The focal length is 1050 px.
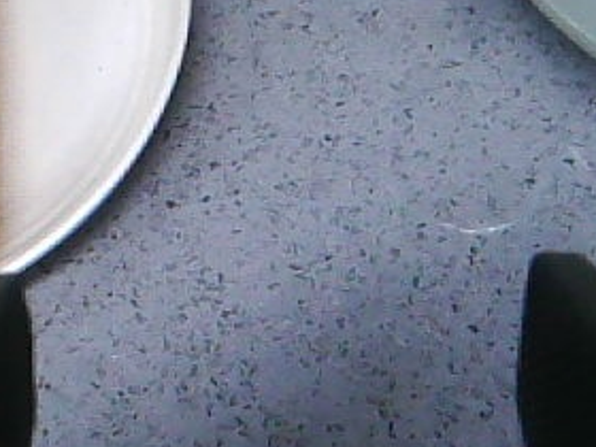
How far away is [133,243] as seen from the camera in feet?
1.034

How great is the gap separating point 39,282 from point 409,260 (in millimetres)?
108

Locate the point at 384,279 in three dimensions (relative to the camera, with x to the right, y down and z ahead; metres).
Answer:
(0.024, 0.016, 0.305)

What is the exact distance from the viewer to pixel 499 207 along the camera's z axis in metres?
0.309

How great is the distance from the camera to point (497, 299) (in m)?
0.301

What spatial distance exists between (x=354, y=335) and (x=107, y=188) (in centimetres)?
8.0

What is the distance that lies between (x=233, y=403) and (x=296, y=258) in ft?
0.144

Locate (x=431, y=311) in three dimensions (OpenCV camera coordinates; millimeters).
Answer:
(37, 24, 301)

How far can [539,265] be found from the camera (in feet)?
0.387

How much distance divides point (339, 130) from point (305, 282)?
48mm

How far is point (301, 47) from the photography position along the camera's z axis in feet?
1.096

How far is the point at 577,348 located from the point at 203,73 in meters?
0.243

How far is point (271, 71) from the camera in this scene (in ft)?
1.089

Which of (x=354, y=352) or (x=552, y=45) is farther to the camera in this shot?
(x=552, y=45)

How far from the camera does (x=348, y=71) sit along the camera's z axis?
0.330m

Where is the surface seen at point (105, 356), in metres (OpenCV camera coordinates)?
(-0.054, 0.037, 0.304)

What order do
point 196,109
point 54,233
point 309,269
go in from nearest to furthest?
point 54,233 < point 309,269 < point 196,109

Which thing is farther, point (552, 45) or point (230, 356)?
point (552, 45)

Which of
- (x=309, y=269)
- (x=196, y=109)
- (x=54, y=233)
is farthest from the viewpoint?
(x=196, y=109)

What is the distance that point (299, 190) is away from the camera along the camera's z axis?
31.7cm

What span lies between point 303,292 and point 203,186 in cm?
4.5

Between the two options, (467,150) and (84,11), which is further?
(84,11)

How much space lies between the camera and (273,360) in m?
0.300
